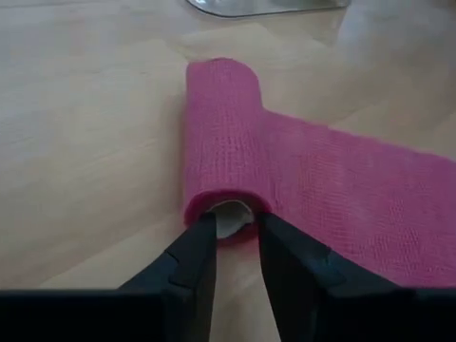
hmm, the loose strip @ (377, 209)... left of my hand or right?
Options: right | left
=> right
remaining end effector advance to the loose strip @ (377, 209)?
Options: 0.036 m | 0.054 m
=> 0.054 m
